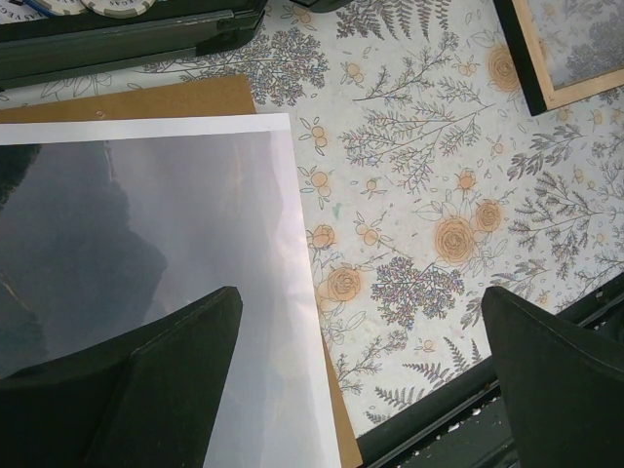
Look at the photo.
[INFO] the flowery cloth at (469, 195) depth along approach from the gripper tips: 18cm
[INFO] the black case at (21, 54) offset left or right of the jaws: left: 18cm
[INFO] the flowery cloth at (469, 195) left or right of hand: right
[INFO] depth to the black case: 22cm
